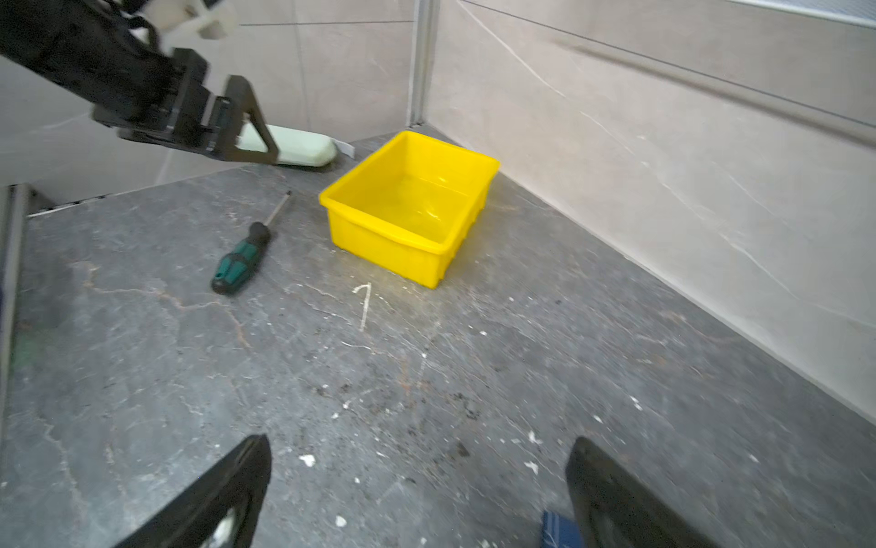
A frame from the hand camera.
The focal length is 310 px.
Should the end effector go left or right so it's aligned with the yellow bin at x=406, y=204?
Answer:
Left
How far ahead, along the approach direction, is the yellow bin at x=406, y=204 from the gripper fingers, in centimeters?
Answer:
43.7 cm
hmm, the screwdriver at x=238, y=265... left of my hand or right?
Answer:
Left
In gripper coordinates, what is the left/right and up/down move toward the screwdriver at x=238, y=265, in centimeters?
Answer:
21.6 cm left, then 7.1 cm down
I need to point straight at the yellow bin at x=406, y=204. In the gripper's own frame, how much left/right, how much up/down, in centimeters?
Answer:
2.5 cm left, then 4.9 cm down
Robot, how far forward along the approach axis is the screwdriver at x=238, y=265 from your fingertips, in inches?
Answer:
10.6 in
